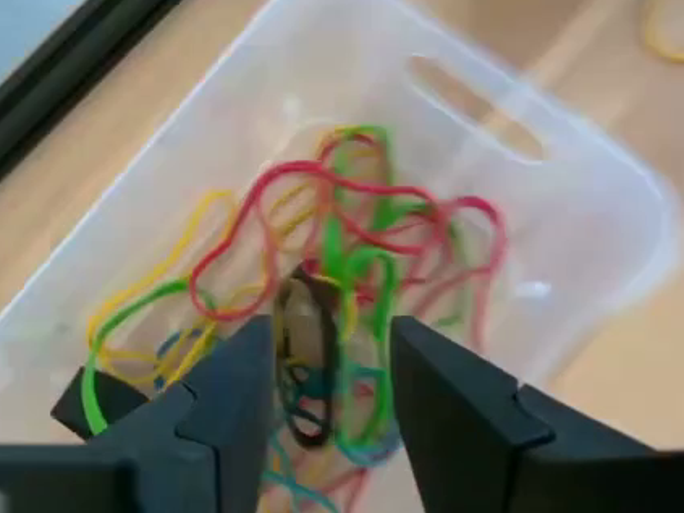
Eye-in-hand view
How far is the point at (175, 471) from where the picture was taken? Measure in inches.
1.5

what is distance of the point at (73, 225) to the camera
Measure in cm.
22.5

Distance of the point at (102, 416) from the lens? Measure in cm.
18.4

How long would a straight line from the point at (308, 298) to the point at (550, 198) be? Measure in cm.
11.8

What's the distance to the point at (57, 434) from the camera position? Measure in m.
0.210

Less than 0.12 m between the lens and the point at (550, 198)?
No

